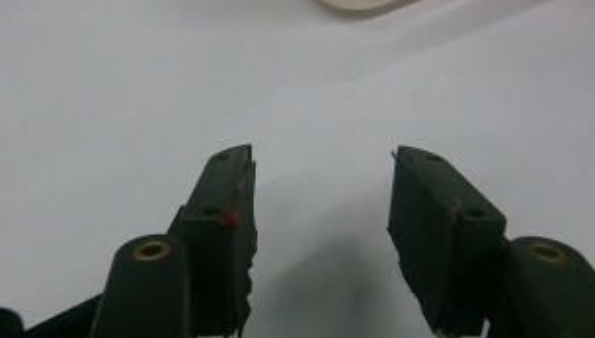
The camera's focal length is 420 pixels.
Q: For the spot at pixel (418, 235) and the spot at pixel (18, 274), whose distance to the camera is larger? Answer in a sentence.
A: As for the spot at pixel (418, 235) and the spot at pixel (18, 274), the farther away is the spot at pixel (18, 274).
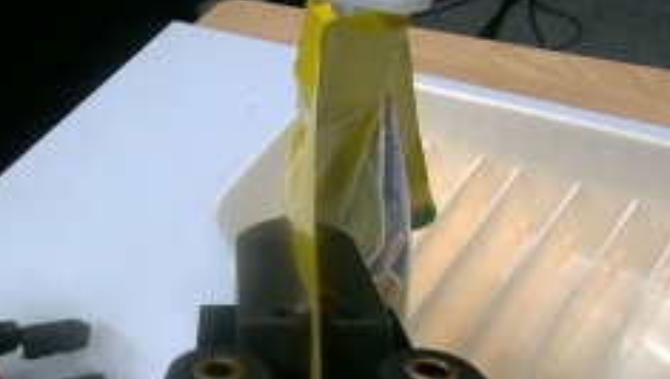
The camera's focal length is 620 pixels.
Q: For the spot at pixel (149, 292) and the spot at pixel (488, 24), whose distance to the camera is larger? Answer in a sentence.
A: As for the spot at pixel (149, 292) and the spot at pixel (488, 24), the farther away is the spot at pixel (488, 24).
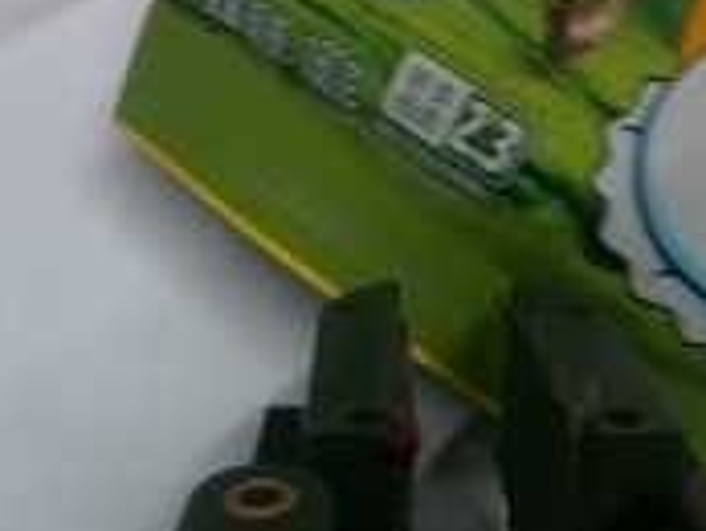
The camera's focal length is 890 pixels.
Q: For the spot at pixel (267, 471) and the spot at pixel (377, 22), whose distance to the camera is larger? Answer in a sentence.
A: As for the spot at pixel (267, 471) and the spot at pixel (377, 22), the farther away is the spot at pixel (377, 22).
